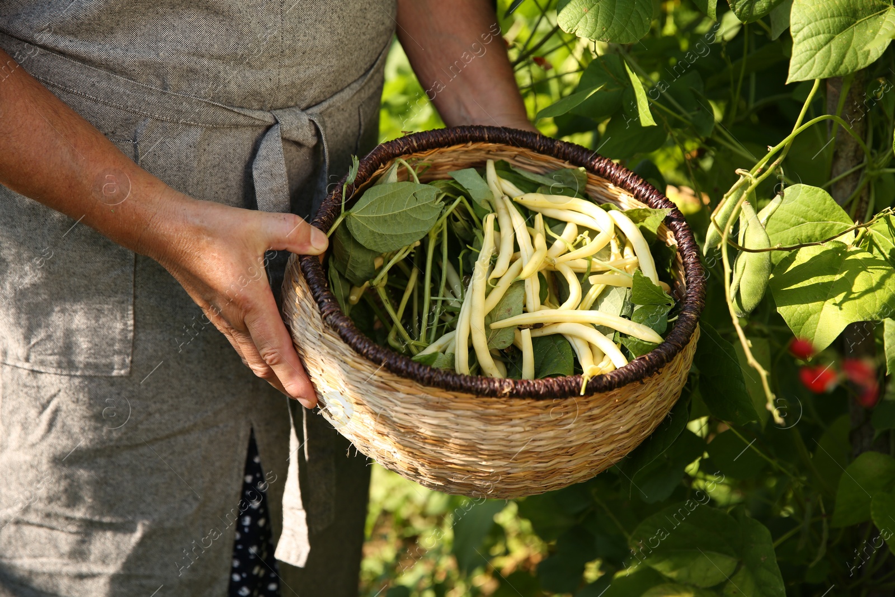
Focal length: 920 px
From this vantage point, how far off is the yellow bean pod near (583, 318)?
76.4 centimetres

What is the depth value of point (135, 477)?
88.9 centimetres

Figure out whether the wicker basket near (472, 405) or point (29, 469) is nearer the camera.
The wicker basket near (472, 405)

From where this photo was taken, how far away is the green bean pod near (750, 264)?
68.1 centimetres

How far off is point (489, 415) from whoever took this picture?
67.5 centimetres

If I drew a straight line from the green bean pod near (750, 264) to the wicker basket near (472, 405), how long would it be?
22.9 centimetres

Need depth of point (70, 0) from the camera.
71.6 centimetres

